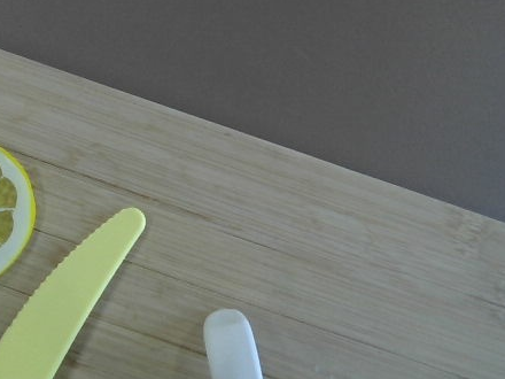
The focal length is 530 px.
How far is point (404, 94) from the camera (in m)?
0.239
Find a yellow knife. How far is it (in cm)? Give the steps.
Location: (29, 355)
Edges: (19, 310), (73, 341)
Apparent span = √((73 - 19)² + (341 - 310)²) = 62 px
Physical span ≈ 2.2 cm
Depth = focal length × physical span / apparent span = 530 × 2.2 / 62 = 18.8 cm
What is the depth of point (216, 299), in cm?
19.6
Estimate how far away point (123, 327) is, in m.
0.190
